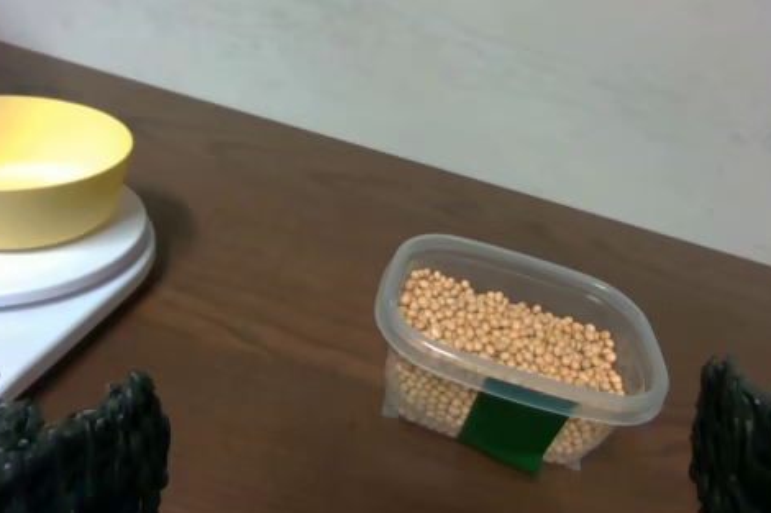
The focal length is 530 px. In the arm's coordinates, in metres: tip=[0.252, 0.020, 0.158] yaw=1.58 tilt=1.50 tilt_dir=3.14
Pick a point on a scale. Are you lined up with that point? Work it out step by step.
Scale: at (0, 307)
Spot straight below the gripper: below the picture
Offset right in the picture ≈ -0.188 m
Offset up in the picture ≈ 0.147 m
Picture right, in the arm's axes = (cos(yaw), sin(yaw)) = (cos(1.58), sin(1.58)) = (-0.009, 1.000)
Picture up, in the arm's axes = (-sin(yaw), cos(yaw)) = (-1.000, -0.009)
Move = offset right × picture right + offset up × picture up = -0.188 × (-0.009, 1.000) + 0.147 × (-1.000, -0.009) = (-0.145, -0.189) m
New position = tip + move = (0.252, 0.020) + (-0.145, -0.189) = (0.107, -0.169) m
Length of the move = √((-0.145)² + (-0.189)²) = 0.238 m
Lined up (within 0.02 m)? 0.238 ≥ 0.02, so no
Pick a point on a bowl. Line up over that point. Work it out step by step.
Bowl: at (15, 159)
Spot straight below the gripper: below the picture
Offset right in the picture ≈ -0.239 m
Offset up in the picture ≈ 0.242 m
Picture right, in the arm's axes = (cos(yaw), sin(yaw)) = (cos(1.58), sin(1.58)) = (-0.009, 1.000)
Picture up, in the arm's axes = (-sin(yaw), cos(yaw)) = (-1.000, -0.009)
Move = offset right × picture right + offset up × picture up = -0.239 × (-0.009, 1.000) + 0.242 × (-1.000, -0.009) = (-0.240, -0.241) m
New position = tip + move = (0.252, 0.020) + (-0.240, -0.241) = (0.012, -0.221) m
Length of the move = √((-0.240)² + (-0.241)²) = 0.340 m
Lined up before the move (within 0.02 m)? 0.340 ≥ 0.02, so no
